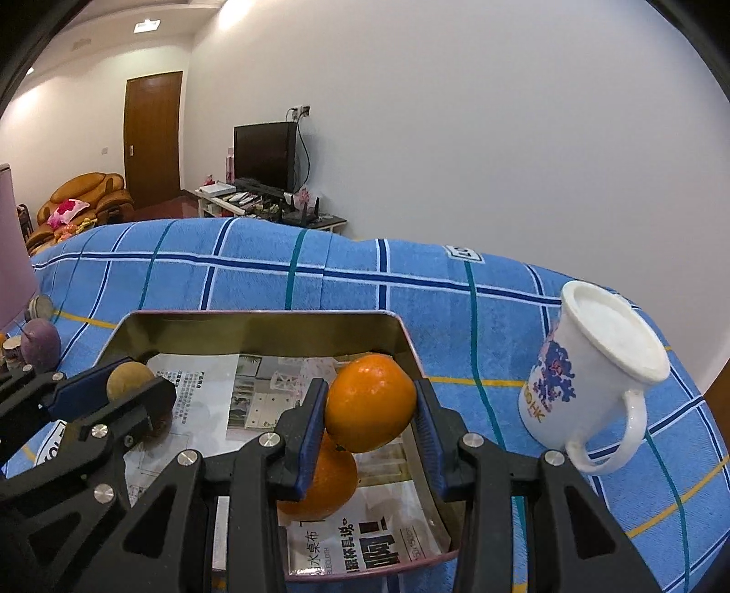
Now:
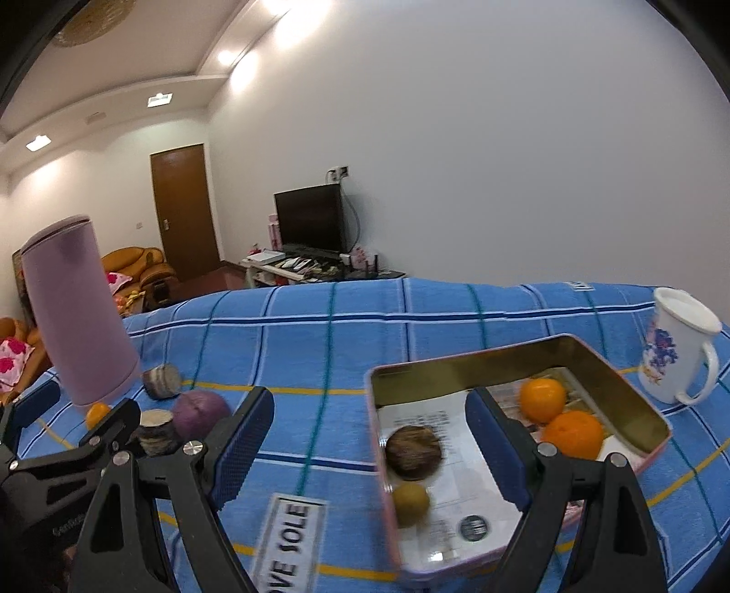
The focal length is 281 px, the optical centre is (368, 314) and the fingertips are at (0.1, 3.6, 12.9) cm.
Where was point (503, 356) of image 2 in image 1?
[290, 322]
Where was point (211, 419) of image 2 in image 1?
[38, 345]
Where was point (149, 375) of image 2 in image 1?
[29, 305]
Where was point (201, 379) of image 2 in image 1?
[64, 310]
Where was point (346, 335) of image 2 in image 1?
[162, 274]
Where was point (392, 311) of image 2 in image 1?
[204, 253]
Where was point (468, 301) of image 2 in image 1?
[286, 249]
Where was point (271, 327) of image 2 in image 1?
[114, 262]
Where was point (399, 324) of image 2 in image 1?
[206, 268]
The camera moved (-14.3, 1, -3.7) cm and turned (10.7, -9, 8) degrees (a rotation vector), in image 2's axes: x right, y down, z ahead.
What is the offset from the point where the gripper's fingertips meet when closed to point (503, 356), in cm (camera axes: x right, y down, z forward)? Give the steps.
Same point in image 1: (290, 322)
Lens distortion: too large to triangulate
Depth by eye: about 21.9 cm
Right of the camera: about 11.6 cm
Down from the camera: about 3.6 cm
From the fingertips = (right, down, depth) - fingertips = (11.6, 3.6, 21.9) - (0.1, 3.6, 12.9) = (11.5, 0.0, 9.0) cm
Is that point where the fingertips would close? no
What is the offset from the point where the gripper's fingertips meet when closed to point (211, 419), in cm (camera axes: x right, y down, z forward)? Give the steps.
Same point in image 1: (38, 345)
Lens distortion: too large to triangulate
Depth by eye: about 17.5 cm
Right of the camera: about -11.7 cm
Down from the camera: about 7.8 cm
From the fingertips = (right, down, depth) - fingertips = (-11.7, 7.8, 17.5) - (0.1, 3.6, 12.9) = (-11.8, 4.2, 4.6) cm
Is that point where the fingertips would close? no
